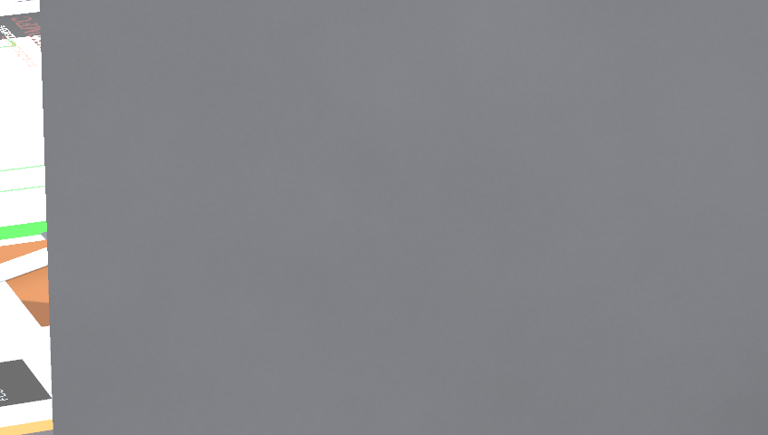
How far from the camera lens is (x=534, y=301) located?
0.625m

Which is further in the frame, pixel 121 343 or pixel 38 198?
pixel 38 198

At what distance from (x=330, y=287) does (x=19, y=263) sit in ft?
1.673

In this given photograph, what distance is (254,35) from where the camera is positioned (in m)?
0.612

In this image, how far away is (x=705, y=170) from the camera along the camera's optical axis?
0.611 meters

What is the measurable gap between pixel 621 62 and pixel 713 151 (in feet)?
0.081

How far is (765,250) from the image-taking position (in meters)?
0.616

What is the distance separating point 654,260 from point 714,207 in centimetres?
1.6

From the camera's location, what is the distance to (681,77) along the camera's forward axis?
0.605 metres

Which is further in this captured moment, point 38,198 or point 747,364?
point 38,198

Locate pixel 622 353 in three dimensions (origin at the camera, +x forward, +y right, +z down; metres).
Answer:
(0.627, 0.046, 0.026)

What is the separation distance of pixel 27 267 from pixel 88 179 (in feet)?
1.661

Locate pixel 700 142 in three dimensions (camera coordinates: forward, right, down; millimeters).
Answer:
(609, 60, -14)

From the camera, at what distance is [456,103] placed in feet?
2.008

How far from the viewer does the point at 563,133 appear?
2.007ft

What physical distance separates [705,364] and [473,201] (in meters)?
0.055

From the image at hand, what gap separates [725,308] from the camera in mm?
621

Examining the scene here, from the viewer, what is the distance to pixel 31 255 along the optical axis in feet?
3.708

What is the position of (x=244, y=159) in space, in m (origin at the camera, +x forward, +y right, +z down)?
(0.621, -0.027, -0.011)

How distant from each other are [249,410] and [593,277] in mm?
74
